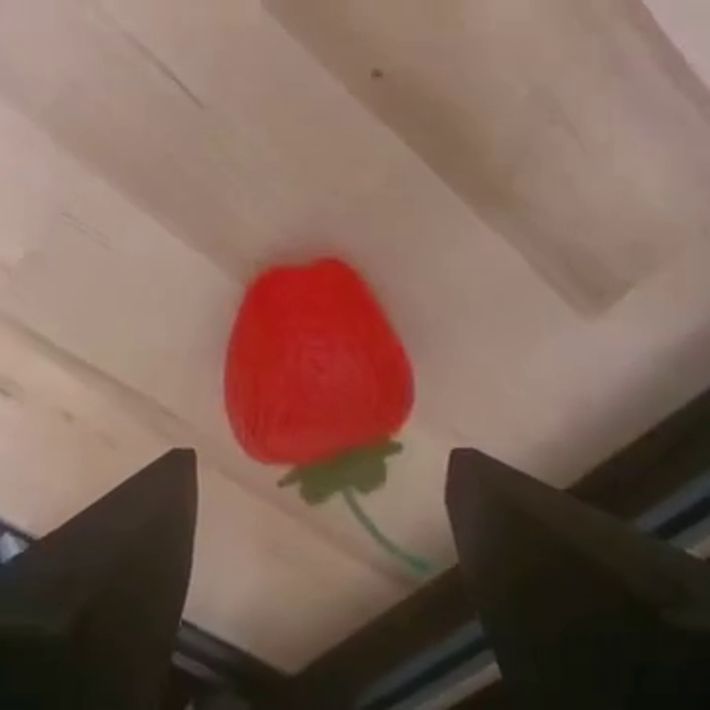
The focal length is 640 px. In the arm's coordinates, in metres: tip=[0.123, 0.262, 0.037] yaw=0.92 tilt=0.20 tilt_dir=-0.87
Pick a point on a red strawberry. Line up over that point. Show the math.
Red strawberry: at (318, 365)
Spot straight below the gripper: (329, 418)
Error right in the image ≈ -0.003 m
Error up in the image ≈ 0.009 m
Image right, in the arm's axes = (cos(yaw), sin(yaw)) = (cos(0.92), sin(0.92)) = (0.606, 0.796)
Image up, in the arm's axes = (-sin(yaw), cos(yaw)) = (-0.796, 0.606)
Move = error right * image right + error up * image up = -0.003 * (0.606, 0.796) + 0.009 * (-0.796, 0.606) = (-0.009, 0.003) m
Goal = tip + move = (0.123, 0.262) + (-0.009, 0.003) = (0.114, 0.265) m
Distance to move = sqrt((-0.009)^2 + 0.003^2) = 0.009 m
Lined up to begin with (within 0.02 m)? 0.009 < 0.02, so yes
